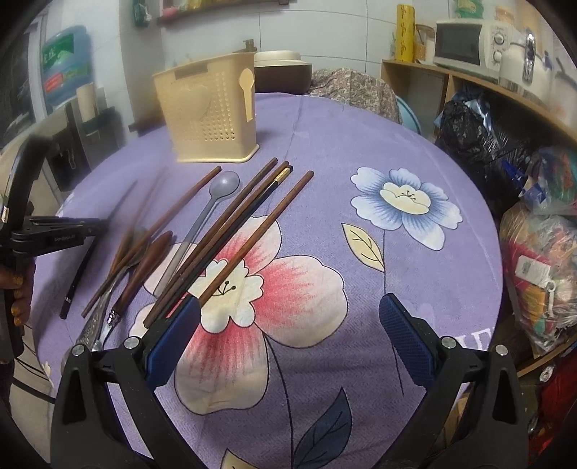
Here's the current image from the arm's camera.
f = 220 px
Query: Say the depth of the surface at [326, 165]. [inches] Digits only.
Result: 11.2
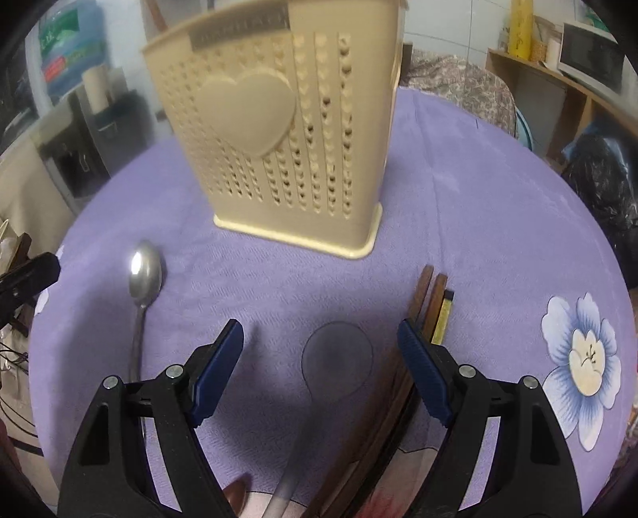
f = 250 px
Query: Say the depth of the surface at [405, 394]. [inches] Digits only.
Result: 4.1
